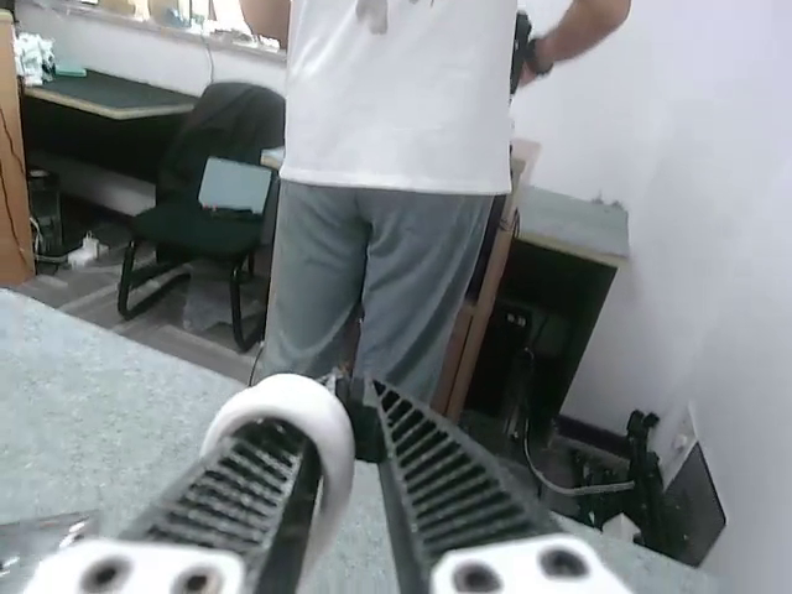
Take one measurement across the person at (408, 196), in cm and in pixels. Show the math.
True size ≈ 33.3 cm
Opposite edges: (282, 186), (490, 203)
Size in the image = sqrt((490 - 282)^2 + (203 - 186)^2) = 209 px
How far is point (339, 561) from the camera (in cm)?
46.9
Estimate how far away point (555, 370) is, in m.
1.592
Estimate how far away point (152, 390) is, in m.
0.616
